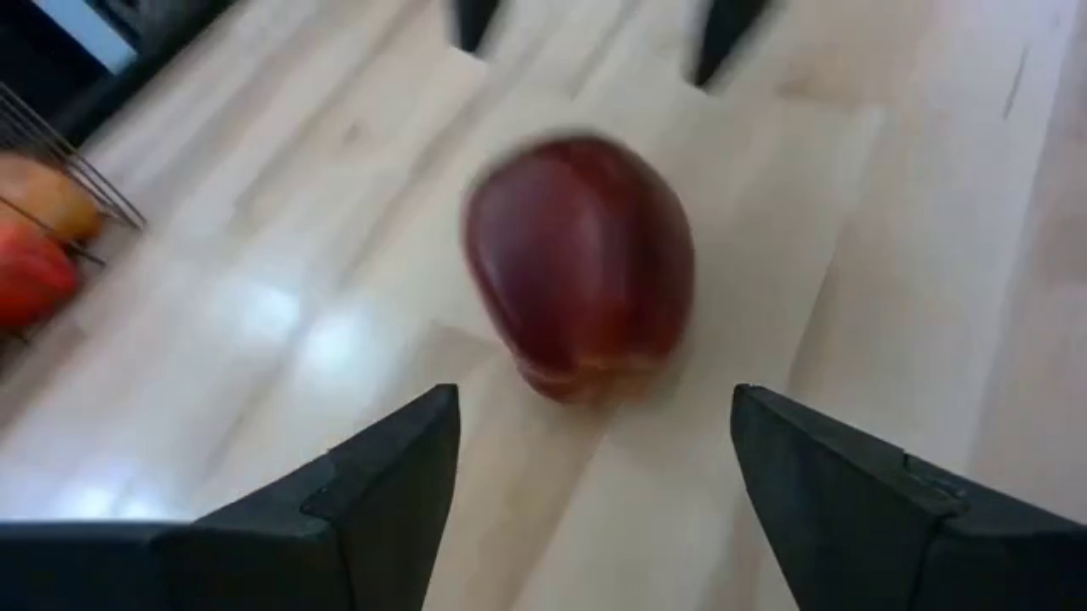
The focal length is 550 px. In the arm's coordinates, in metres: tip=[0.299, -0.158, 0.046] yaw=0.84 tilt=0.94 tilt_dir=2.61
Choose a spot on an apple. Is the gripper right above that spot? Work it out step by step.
Apple: pixel (580, 248)
Where the gripper would land: (640, 486)
Error right in the picture ≈ -0.003 m
Error up in the picture ≈ 0.044 m
Picture right, in the arm's axes = (cos(yaw), sin(yaw)) = (cos(0.84), sin(0.84)) = (0.667, 0.745)
Picture up, in the arm's axes = (-sin(yaw), cos(yaw)) = (-0.745, 0.667)
Move = error right · picture right + error up · picture up = -0.003 · (0.667, 0.745) + 0.044 · (-0.745, 0.667) = (-0.035, 0.027) m
Goal = tip + move = (0.299, -0.158) + (-0.035, 0.027) = (0.264, -0.131) m
Length of the move = √((-0.035)² + 0.027²) = 0.044 m
Lined up (within 0.02 m)? 0.044 ≥ 0.02, so no
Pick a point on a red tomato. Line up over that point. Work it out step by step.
Red tomato: pixel (39, 277)
Where the gripper would land: (640, 486)
Error right in the picture ≈ -0.322 m
Error up in the picture ≈ 0.134 m
Picture right, in the arm's axes = (cos(yaw), sin(yaw)) = (cos(0.84), sin(0.84)) = (0.667, 0.745)
Picture up, in the arm's axes = (-sin(yaw), cos(yaw)) = (-0.745, 0.667)
Move = error right · picture right + error up · picture up = -0.322 · (0.667, 0.745) + 0.134 · (-0.745, 0.667) = (-0.315, -0.151) m
Goal = tip + move = (0.299, -0.158) + (-0.315, -0.151) = (-0.016, -0.309) m
Length of the move = √((-0.315)² + (-0.151)²) = 0.349 m
Lined up to begin with (within 0.02 m)? 0.349 ≥ 0.02, so no
